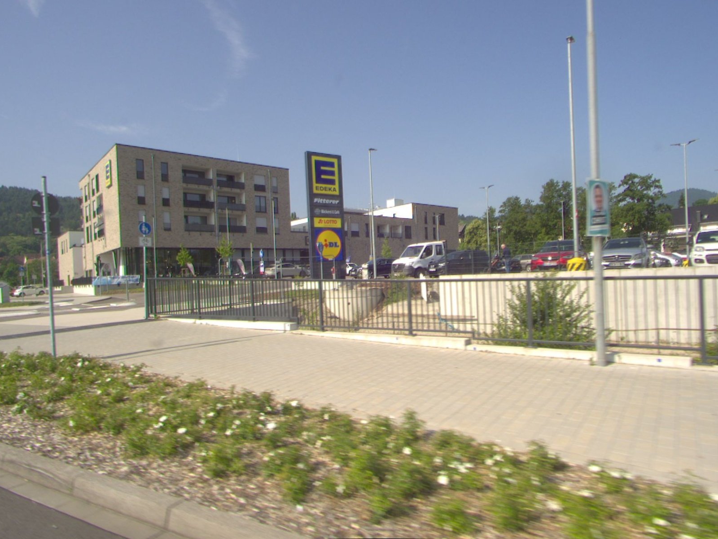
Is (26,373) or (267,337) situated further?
(267,337)

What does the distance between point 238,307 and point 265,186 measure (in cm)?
5246

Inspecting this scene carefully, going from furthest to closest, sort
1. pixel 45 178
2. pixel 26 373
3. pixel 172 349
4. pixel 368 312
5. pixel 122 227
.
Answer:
pixel 122 227, pixel 368 312, pixel 172 349, pixel 45 178, pixel 26 373

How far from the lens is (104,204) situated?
214 feet

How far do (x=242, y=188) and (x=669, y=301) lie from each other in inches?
2363

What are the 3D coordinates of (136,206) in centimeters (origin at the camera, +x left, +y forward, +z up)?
(2779, 5655, 755)

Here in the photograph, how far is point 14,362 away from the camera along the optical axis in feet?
24.5

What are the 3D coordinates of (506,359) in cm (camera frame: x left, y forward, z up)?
(-255, 746, -149)

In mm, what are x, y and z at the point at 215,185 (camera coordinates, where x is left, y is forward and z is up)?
(20167, 63036, 11289)

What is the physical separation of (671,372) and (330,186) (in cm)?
2449

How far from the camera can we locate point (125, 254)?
6908 centimetres

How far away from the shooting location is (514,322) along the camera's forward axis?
44.0 feet

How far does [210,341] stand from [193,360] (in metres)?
1.85

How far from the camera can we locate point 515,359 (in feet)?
24.2

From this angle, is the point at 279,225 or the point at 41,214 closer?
the point at 41,214

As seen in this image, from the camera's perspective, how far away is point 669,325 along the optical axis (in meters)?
13.3

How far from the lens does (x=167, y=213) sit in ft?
193

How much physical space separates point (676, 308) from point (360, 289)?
1261 cm

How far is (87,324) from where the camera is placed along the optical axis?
13582mm

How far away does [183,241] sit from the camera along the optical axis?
6001 centimetres

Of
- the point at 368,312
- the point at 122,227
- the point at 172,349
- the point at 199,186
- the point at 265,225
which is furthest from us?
the point at 265,225

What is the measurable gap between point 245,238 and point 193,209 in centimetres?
807

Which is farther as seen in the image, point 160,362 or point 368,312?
point 368,312
